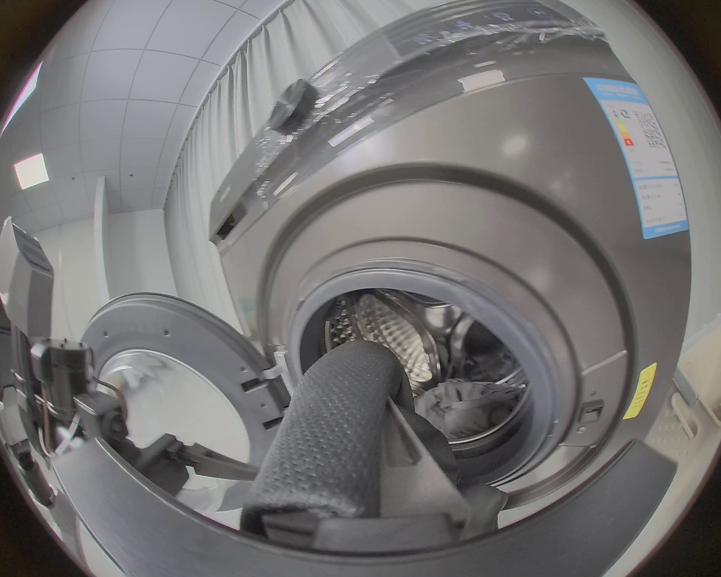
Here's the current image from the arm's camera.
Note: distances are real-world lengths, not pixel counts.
**Question:** Tell me the distance between the point at 421,244 and the point at 524,176.
**Answer:** 0.083 m

**Question:** What distance is the point at 257,324 from the camera at?
**Answer:** 0.292 m

**Question:** Does the point at 219,332 lie beyond 0.6 m of the camera?
**Answer:** nope

